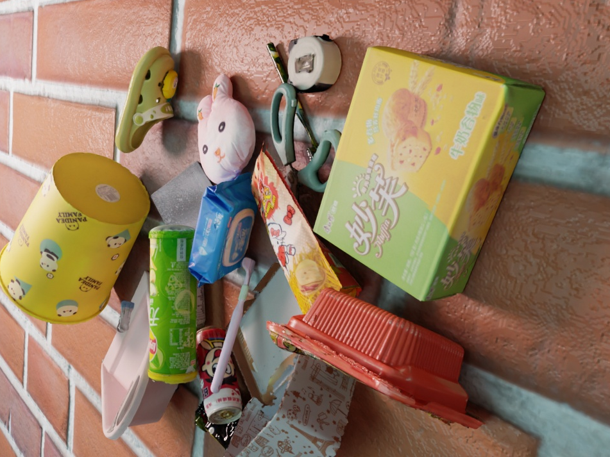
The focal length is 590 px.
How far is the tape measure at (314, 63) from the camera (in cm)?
70.7
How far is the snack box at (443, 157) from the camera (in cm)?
57.8
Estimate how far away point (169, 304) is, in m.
0.811
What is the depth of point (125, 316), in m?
1.028
